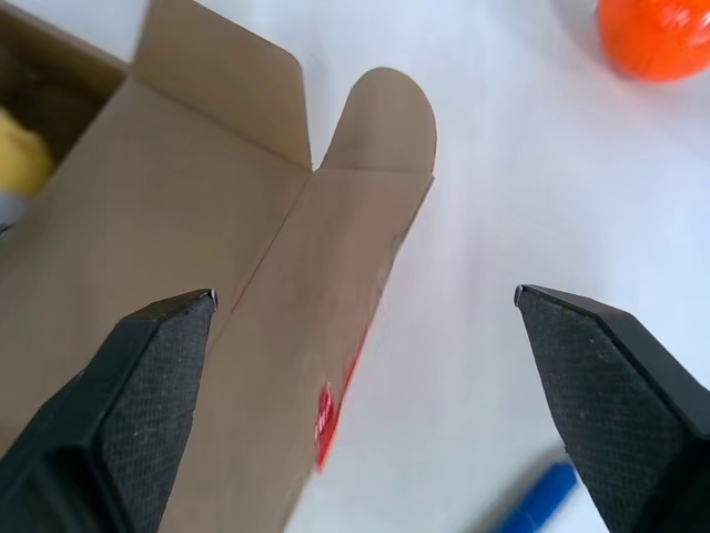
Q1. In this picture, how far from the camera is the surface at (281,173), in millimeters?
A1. 228 millimeters.

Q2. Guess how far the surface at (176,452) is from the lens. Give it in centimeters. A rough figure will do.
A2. 8 centimeters.

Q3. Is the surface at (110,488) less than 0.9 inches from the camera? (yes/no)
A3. No.

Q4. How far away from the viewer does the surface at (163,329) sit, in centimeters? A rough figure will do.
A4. 7 centimeters.

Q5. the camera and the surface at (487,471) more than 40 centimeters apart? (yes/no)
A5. No.

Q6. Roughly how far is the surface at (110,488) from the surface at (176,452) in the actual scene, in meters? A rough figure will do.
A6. 0.02 meters.

